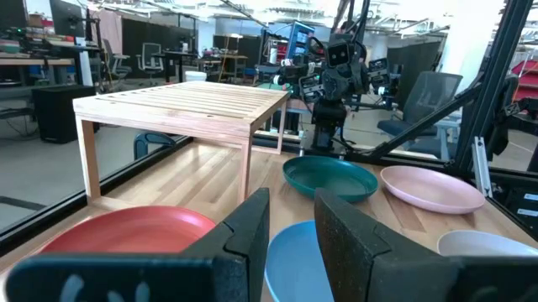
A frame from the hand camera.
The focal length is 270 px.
Question: Quick check: fingertips to the red plate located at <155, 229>, along the approach axis, how far? Answer in cm.
Answer: approximately 21.8 centimetres

Question: Which direction and how far sideways to align the fingertips with the red plate? Answer in cm.
Answer: left: 16.9 centimetres

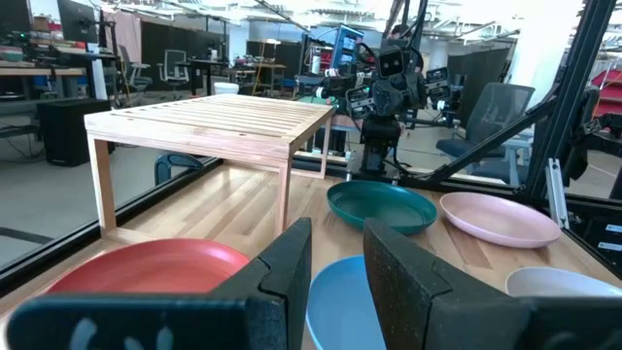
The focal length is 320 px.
Question: Quick check: fingertips to the red plate located at <178, 265>, along the approach axis, how far? Answer in cm.
Answer: approximately 21.8 centimetres

Question: Which direction and how far sideways to align the fingertips with the blue plate located at <342, 319>? Answer in cm.
Answer: right: 1.9 centimetres

